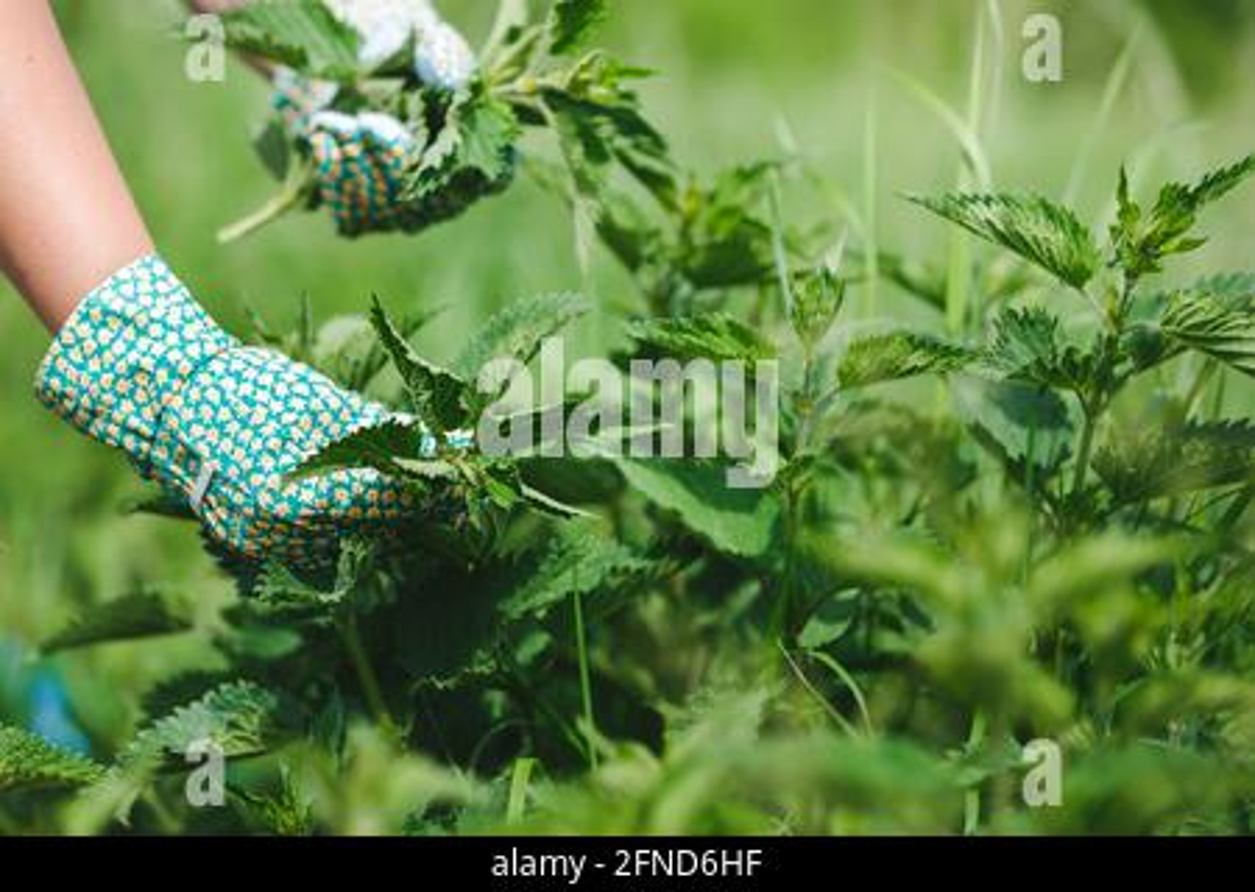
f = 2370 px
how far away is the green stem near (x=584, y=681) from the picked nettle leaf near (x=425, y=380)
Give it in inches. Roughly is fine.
Best guess: 6 inches.
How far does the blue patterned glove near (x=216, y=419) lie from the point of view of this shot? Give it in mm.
Approximately 1119 millimeters.
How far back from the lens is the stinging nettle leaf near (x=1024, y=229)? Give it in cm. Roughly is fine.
About 109 centimeters.
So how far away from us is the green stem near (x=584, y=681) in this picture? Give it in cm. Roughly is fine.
It's about 110 centimeters away.
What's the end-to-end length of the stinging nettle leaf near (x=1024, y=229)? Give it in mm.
Somewhere around 92 millimeters.
